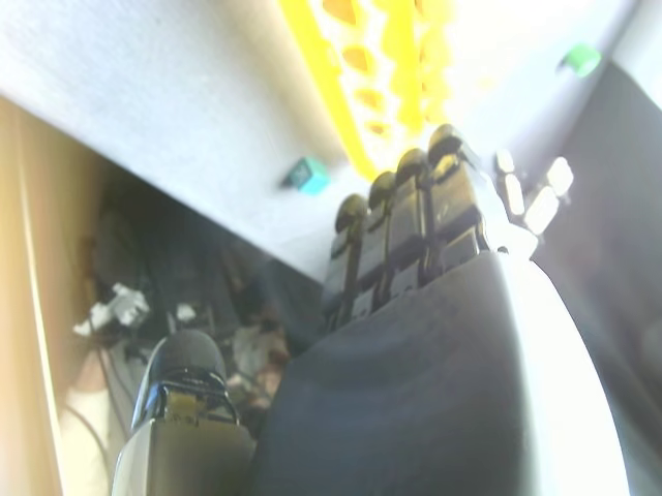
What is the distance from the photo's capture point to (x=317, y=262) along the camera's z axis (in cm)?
42.6

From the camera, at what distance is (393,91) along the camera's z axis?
207 mm

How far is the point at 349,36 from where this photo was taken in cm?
16.4

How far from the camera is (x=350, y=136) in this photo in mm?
251

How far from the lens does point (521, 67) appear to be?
13.23 inches

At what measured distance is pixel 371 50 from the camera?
0.563ft

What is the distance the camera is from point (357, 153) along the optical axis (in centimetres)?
26.1

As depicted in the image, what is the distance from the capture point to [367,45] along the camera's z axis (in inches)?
6.64

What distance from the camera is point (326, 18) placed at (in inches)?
6.18
